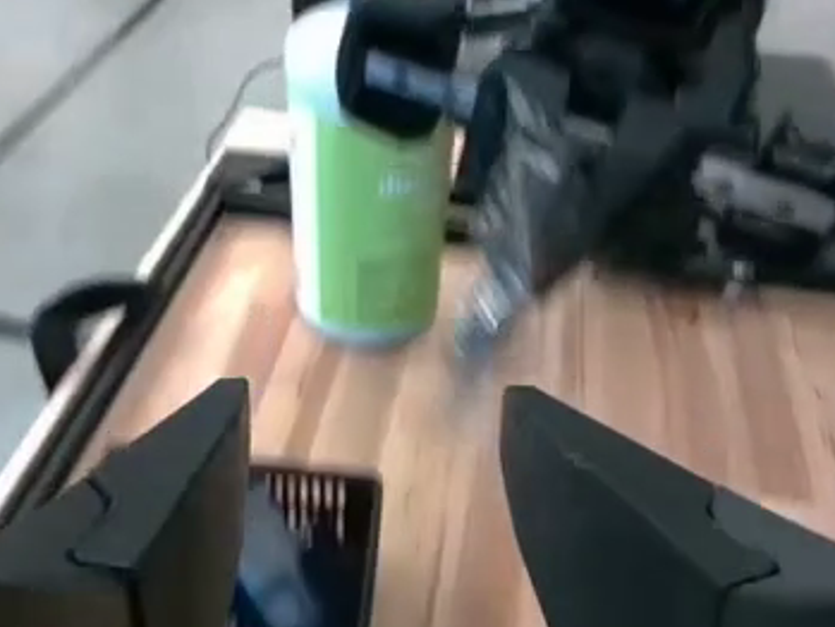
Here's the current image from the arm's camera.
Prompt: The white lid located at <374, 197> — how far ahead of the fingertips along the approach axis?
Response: 37.0 centimetres

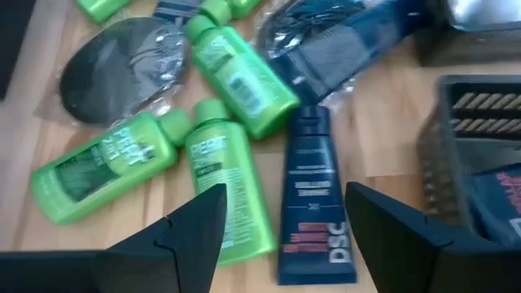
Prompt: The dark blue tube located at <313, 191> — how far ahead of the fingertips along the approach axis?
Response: 3.7 centimetres

